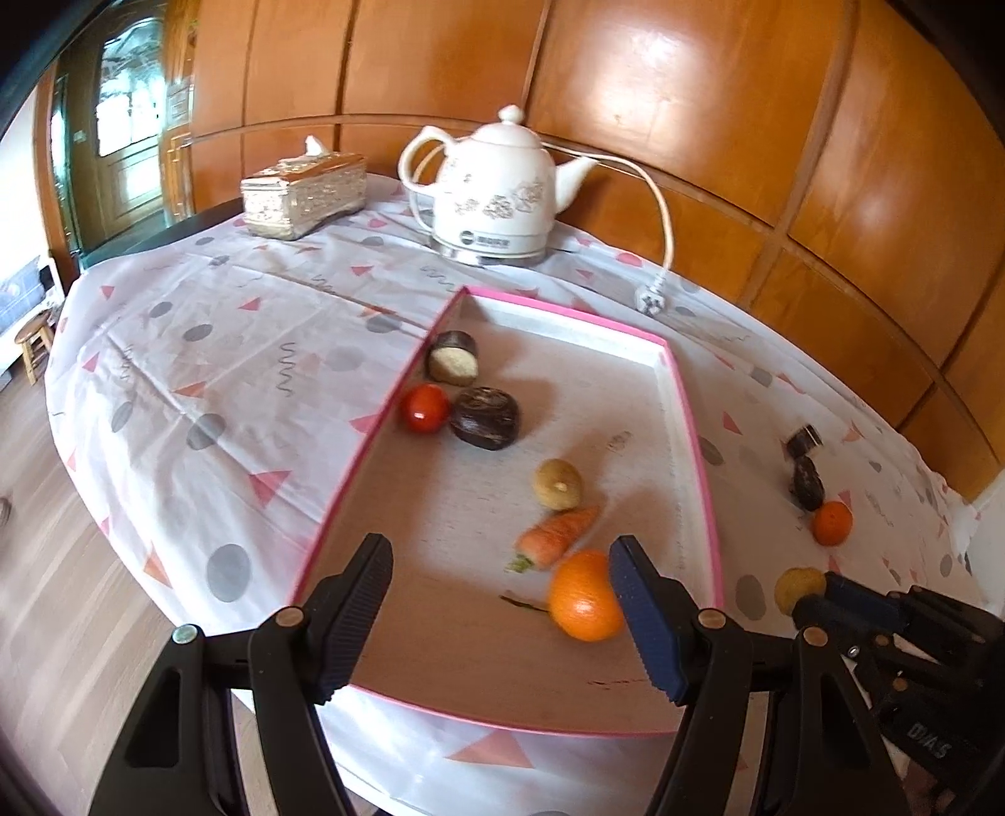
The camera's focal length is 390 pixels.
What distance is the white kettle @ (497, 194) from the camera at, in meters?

From the lens, the white kettle @ (497, 194) is about 0.354 m away.

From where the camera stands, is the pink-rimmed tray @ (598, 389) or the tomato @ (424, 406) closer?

Of the two, the pink-rimmed tray @ (598, 389) and the tomato @ (424, 406), the one nearest the camera is the tomato.

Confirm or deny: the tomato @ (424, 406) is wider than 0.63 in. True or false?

True.

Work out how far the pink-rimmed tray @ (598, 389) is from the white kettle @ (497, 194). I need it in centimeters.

As the crow flies, the pink-rimmed tray @ (598, 389) to the white kettle @ (497, 194) is 24.6 cm.

